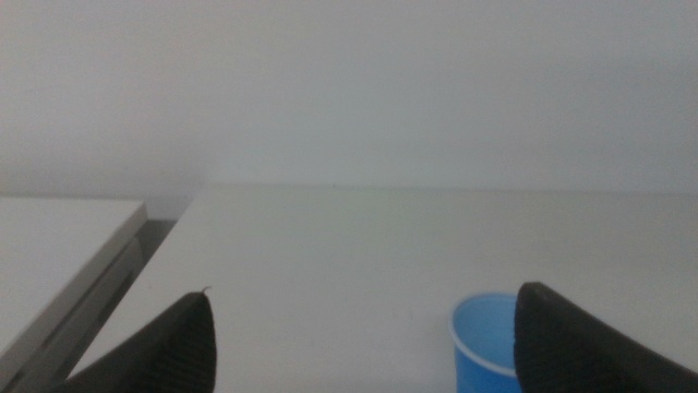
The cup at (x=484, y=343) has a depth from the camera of 32 centimetres.
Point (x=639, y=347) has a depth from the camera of 9 centimetres.
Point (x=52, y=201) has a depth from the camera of 61 centimetres.
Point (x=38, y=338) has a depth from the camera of 41 centimetres.
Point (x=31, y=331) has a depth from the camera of 40 centimetres.
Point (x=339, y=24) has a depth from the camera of 57 centimetres.
